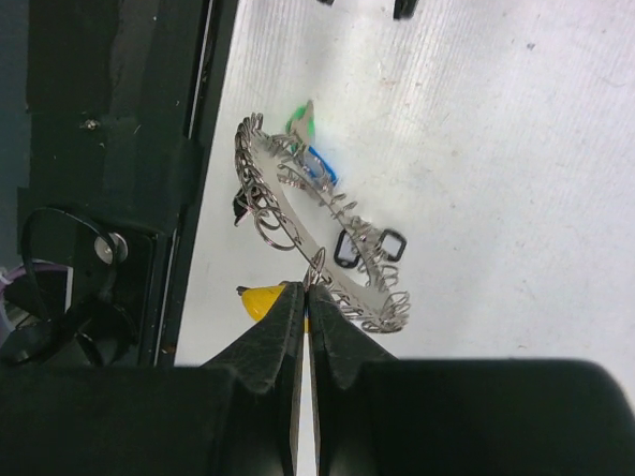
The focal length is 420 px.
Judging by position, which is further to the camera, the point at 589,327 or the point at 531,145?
the point at 589,327

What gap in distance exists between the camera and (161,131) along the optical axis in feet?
1.137

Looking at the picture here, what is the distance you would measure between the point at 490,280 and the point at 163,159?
0.301m

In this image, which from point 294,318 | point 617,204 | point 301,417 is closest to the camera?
point 294,318

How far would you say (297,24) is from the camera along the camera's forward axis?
1.043ft

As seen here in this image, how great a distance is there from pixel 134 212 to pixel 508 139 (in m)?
0.319

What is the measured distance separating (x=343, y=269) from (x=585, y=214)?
206mm

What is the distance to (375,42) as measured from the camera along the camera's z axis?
1.047ft

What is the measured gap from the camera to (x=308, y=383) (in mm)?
413

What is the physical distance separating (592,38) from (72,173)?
0.426 meters

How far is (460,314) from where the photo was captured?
382mm

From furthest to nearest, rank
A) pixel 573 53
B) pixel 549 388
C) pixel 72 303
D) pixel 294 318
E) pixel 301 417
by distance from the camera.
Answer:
pixel 301 417 > pixel 72 303 > pixel 573 53 > pixel 294 318 > pixel 549 388

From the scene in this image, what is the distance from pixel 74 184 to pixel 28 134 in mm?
54

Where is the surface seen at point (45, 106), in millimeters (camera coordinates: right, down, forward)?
(-224, -108, 342)

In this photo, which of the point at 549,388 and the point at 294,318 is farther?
the point at 294,318

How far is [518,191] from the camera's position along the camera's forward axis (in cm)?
34.7

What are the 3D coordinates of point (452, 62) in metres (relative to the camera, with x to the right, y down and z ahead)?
(0.102, -0.133, 0.321)

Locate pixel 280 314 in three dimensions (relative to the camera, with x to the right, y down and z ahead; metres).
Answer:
(-0.010, 0.020, 0.110)

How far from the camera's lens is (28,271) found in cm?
38.1

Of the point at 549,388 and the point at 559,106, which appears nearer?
the point at 549,388

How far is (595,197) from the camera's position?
34.6cm

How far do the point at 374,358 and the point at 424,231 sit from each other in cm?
29.4

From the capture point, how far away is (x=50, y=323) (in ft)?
0.965
